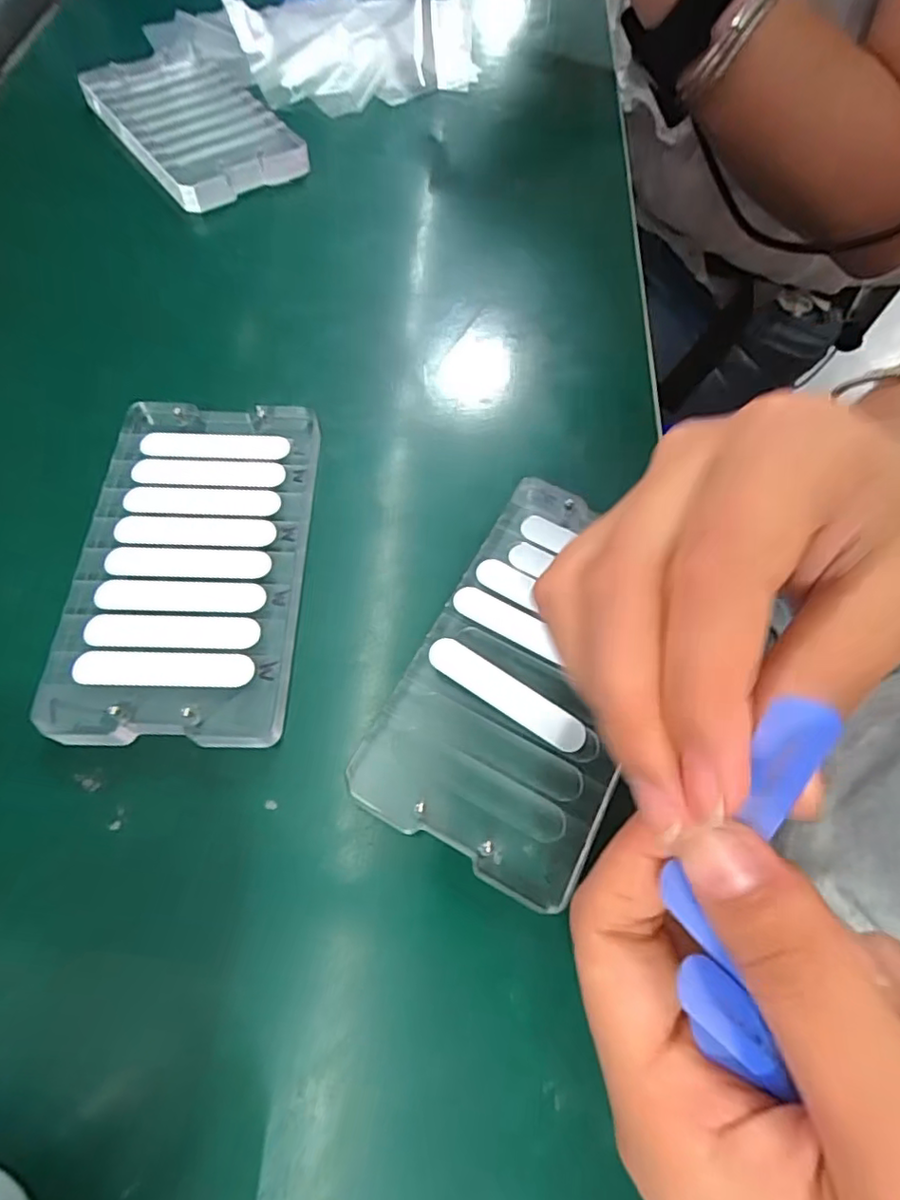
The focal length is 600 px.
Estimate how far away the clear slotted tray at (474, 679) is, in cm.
18.9
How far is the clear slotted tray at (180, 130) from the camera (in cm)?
31.3
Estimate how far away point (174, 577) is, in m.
0.196
